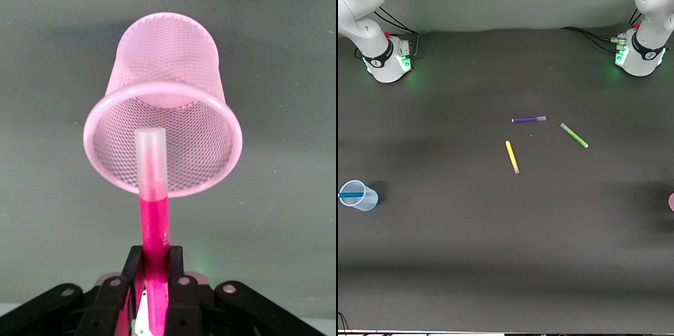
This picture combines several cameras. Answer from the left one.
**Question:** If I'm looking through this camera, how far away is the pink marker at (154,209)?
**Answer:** Along the camera's viewing axis, the pink marker at (154,209) is 13.8 cm out.

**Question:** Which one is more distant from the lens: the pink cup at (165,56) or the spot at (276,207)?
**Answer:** Given the pink cup at (165,56) and the spot at (276,207), the farther one from the lens is the spot at (276,207).

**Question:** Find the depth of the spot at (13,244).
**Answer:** Seen from the camera, the spot at (13,244) lies at a depth of 48.1 cm.

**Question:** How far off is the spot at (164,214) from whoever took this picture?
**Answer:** From the viewpoint of this photo, the spot at (164,214) is 14.2 cm away.

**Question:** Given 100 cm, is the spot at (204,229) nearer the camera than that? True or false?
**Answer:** True.

